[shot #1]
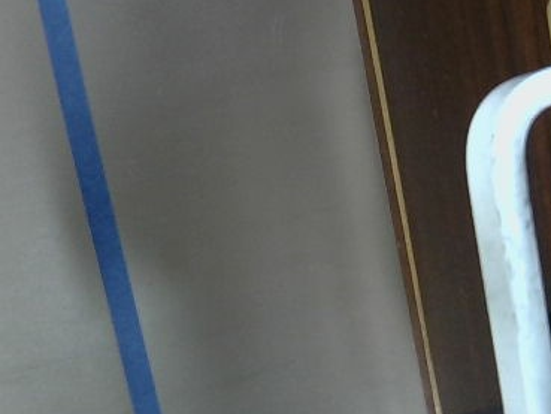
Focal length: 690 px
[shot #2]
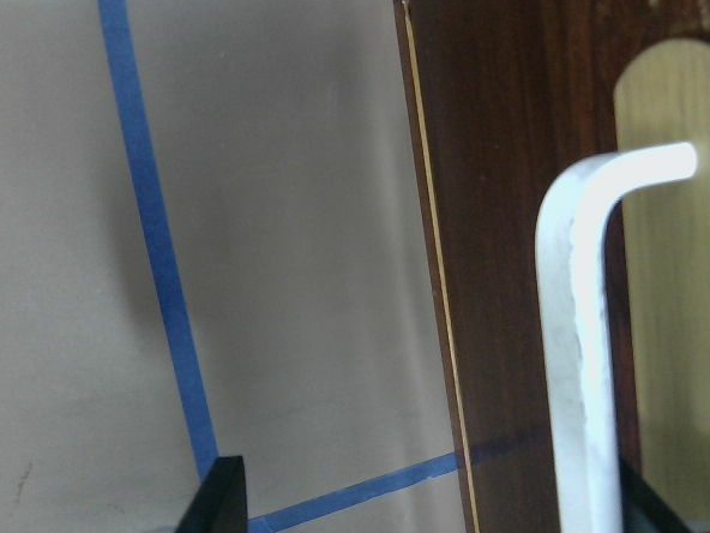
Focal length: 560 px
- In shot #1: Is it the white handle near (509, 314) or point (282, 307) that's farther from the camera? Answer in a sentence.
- I think point (282, 307).
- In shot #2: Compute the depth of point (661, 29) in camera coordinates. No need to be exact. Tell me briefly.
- 0.12 metres, roughly.
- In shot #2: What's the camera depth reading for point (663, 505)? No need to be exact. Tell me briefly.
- About 0.11 metres.
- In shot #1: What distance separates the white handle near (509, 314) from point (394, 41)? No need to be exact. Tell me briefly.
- 0.15 metres
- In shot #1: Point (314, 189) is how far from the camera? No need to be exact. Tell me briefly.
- Estimated at 0.29 metres.
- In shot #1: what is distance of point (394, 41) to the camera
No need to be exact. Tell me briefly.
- Roughly 0.26 metres.
